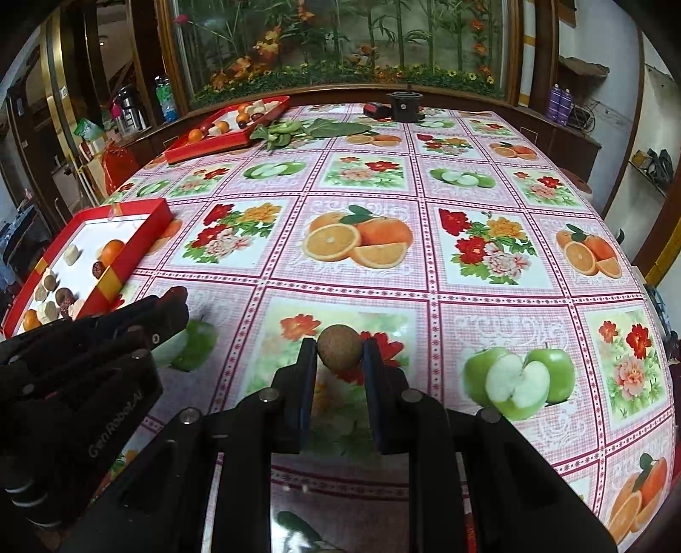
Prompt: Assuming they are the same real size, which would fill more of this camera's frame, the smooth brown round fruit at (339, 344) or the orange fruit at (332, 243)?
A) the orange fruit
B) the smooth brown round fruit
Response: B

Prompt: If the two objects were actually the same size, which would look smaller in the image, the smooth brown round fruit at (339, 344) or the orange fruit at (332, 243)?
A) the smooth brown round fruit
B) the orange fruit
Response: B

